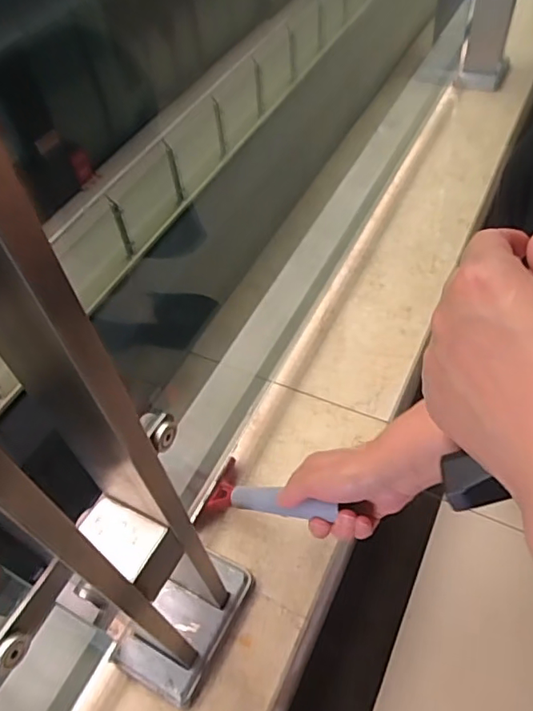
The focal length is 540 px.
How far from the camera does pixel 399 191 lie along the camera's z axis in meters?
0.861

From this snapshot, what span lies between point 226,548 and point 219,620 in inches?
2.78

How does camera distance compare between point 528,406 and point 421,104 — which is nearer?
point 528,406

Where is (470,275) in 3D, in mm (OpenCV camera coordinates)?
(77, -30, 205)

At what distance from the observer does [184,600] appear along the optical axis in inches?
19.75

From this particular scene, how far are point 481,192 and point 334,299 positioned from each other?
30.8 centimetres

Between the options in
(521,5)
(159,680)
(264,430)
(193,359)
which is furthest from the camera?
(521,5)

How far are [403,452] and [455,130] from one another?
75.9 centimetres

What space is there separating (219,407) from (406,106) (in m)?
0.678

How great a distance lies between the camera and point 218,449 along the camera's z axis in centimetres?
61.5

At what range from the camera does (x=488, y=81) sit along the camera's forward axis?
3.378 ft

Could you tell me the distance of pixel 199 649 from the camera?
1.587 feet

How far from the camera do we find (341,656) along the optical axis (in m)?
0.706

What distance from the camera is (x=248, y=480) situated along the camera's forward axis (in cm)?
59.1

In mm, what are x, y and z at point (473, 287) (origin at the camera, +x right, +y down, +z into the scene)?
(77, -25, 202)

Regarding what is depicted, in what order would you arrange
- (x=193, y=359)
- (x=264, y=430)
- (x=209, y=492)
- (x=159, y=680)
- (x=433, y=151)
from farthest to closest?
(x=433, y=151)
(x=193, y=359)
(x=264, y=430)
(x=209, y=492)
(x=159, y=680)

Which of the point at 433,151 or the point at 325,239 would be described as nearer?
the point at 325,239

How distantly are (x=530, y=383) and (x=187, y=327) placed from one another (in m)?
0.695

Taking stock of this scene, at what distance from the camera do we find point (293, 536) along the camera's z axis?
55.0 cm

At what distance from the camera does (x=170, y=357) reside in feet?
2.850

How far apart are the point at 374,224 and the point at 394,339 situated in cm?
21.7

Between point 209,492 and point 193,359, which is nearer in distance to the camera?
point 209,492

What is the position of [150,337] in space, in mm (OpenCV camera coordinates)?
(-178, -28, 838)
